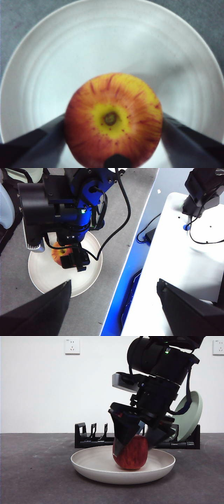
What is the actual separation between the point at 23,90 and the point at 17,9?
96 millimetres

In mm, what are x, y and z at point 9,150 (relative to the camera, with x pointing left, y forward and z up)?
(42, 62, -26)

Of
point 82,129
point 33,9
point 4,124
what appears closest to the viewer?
point 82,129

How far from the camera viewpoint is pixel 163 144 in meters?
0.119

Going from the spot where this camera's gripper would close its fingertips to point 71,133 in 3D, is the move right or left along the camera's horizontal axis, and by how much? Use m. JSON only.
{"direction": "left", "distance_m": 0.028}

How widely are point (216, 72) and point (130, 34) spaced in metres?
0.086

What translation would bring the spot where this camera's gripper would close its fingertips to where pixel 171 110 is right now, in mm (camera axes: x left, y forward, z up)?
(-55, 20, 0)

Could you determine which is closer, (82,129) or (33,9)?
(82,129)

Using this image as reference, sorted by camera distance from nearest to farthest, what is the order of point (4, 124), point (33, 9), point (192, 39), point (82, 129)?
point (82, 129), point (192, 39), point (4, 124), point (33, 9)

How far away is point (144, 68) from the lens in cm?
16.3

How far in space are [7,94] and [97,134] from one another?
0.123m

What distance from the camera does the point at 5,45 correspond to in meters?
0.185

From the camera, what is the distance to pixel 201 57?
14.0 centimetres

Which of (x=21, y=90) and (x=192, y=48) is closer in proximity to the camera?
(x=192, y=48)

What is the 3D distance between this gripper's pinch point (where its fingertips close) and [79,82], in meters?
0.059

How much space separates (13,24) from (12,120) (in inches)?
4.36

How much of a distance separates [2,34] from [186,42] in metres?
0.202

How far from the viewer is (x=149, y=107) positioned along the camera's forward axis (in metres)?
0.099

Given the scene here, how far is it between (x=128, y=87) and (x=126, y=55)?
7.2 centimetres

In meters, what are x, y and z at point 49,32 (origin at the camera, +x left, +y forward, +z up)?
(0.071, 0.171, 0.055)

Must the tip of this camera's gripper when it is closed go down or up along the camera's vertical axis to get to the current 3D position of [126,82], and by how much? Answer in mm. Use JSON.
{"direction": "up", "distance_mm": 26}

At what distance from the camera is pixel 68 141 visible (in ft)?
0.336

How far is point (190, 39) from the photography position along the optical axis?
0.138 m

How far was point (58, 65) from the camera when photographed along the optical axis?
17.4 centimetres

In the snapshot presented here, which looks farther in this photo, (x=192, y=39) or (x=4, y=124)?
(x=4, y=124)

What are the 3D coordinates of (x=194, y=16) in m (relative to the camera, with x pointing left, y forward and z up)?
(-0.081, 0.160, 0.067)

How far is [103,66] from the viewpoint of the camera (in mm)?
168
